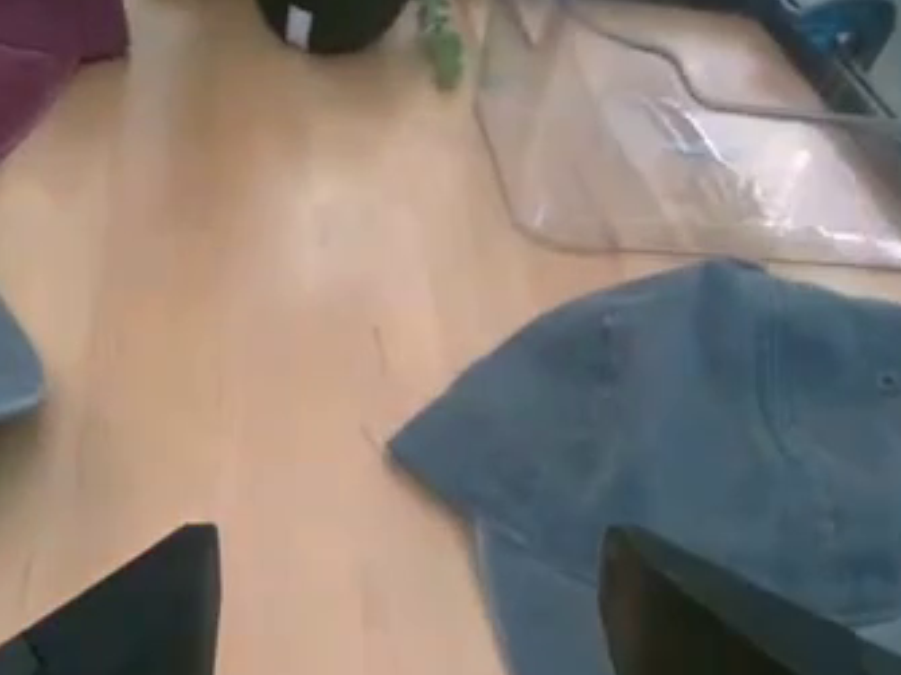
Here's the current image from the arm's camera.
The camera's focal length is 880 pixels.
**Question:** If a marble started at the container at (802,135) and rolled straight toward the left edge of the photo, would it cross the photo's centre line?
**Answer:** yes

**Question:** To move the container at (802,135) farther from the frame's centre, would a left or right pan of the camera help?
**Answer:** left

